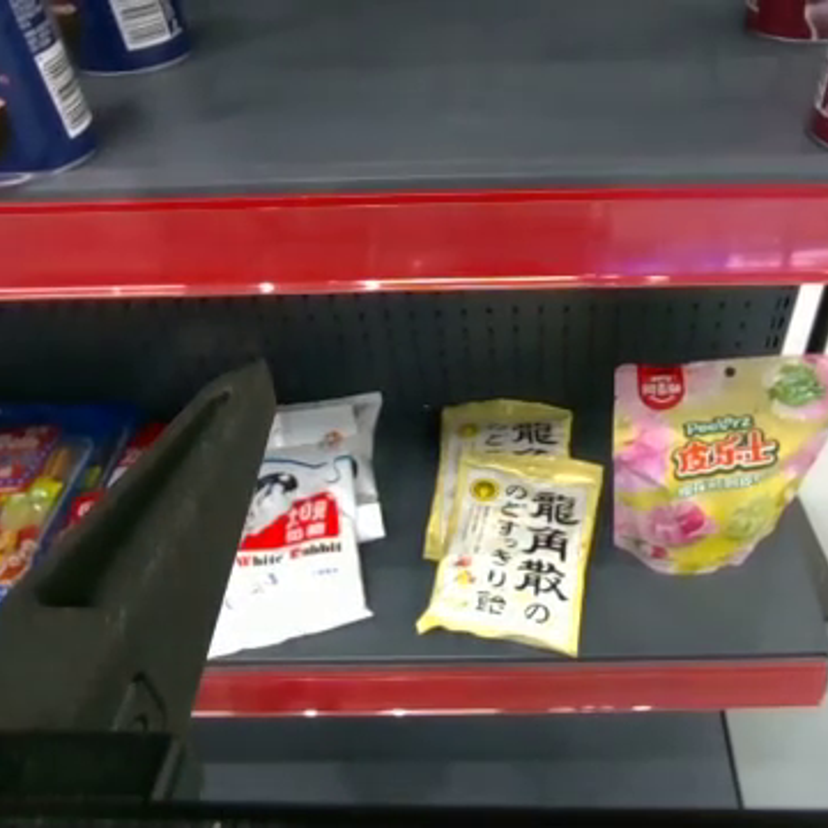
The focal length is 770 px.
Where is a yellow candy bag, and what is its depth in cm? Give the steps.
Pixel: (511, 566)
Edge pixels: (450, 538), (588, 560)
Span in the image = √((588 - 450)² + (560 - 538)²) = 140 px
Actual span ≈ 12.2 cm
Depth = focal length × actual span / span in the image = 770 × 12.2 / 140 = 67.1 cm
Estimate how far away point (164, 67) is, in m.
0.43
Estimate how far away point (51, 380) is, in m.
0.80
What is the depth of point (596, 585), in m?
0.67
